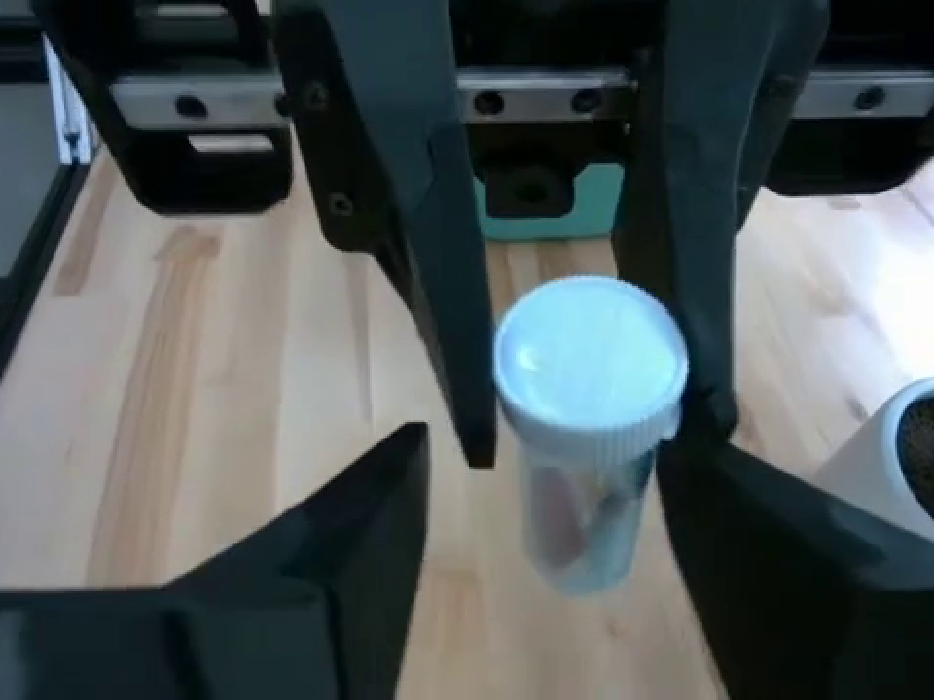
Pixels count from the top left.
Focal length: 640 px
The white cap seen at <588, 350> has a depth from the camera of 8.4 centimeters.
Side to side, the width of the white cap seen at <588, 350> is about 2.5 centimeters.
